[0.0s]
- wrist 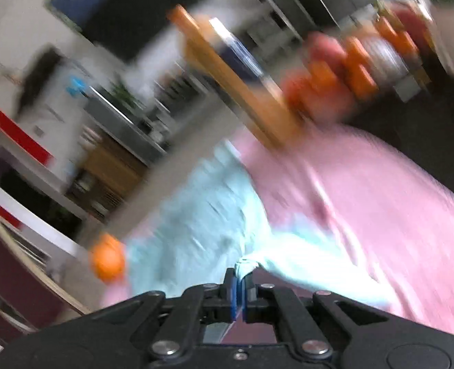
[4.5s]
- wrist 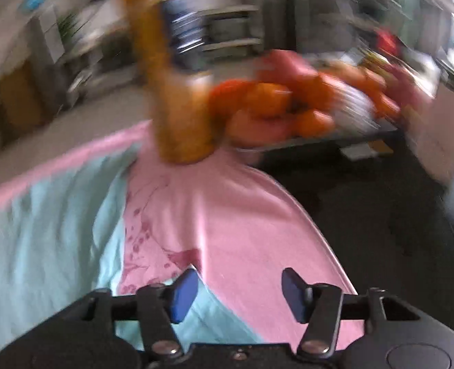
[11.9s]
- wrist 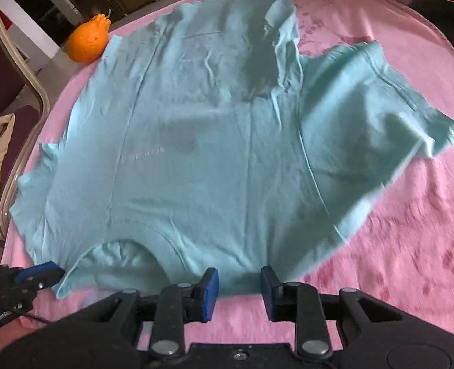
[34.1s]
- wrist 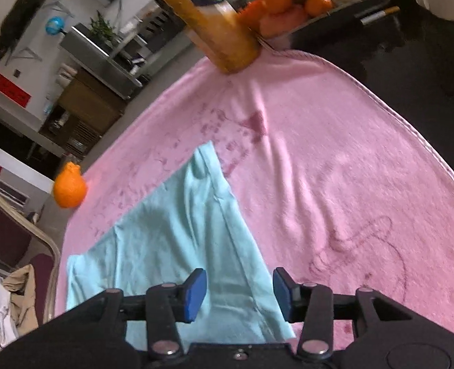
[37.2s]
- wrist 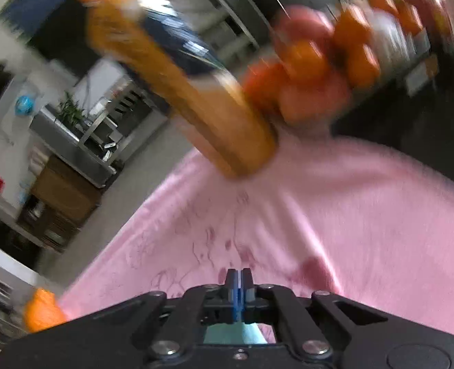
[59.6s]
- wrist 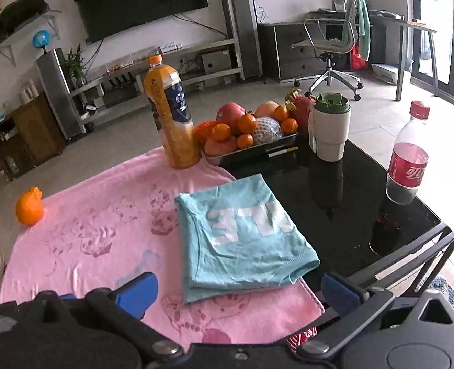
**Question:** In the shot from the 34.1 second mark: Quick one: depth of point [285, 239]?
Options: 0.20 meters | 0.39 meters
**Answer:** 0.20 meters

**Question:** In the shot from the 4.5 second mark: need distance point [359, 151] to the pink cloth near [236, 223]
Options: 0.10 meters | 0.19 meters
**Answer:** 0.19 meters

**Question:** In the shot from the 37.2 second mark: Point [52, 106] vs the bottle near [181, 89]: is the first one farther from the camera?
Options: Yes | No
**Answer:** Yes

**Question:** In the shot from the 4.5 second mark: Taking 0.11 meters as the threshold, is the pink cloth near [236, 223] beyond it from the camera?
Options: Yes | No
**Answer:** Yes

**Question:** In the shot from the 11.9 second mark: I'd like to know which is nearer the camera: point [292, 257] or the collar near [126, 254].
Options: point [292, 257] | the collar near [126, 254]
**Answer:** point [292, 257]

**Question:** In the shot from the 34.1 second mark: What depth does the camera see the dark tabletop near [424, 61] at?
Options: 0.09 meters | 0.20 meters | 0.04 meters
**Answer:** 0.20 meters

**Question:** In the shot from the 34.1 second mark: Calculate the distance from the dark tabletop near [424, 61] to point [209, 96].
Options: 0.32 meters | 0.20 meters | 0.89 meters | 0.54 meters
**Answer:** 0.32 meters

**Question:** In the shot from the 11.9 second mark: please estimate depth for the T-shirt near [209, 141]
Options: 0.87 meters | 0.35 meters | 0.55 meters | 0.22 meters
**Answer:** 0.22 meters

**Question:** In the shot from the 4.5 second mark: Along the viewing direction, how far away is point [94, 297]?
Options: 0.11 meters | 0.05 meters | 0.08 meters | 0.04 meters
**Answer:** 0.08 meters

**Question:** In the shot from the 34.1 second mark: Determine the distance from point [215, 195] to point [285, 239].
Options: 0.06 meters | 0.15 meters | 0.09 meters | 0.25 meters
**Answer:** 0.09 meters

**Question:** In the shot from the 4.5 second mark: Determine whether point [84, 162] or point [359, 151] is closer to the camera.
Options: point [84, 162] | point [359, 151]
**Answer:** point [359, 151]

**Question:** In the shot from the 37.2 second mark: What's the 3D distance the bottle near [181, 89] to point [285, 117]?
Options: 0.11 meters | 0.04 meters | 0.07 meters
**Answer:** 0.11 meters

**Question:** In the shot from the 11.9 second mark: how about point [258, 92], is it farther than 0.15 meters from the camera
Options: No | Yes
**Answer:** Yes

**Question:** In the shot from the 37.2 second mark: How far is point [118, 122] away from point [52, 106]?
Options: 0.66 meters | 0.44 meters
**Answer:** 0.66 meters

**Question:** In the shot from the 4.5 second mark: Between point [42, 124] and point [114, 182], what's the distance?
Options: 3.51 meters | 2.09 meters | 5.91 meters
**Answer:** 2.09 meters

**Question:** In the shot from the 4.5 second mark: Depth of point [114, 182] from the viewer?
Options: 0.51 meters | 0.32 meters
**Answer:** 0.32 meters

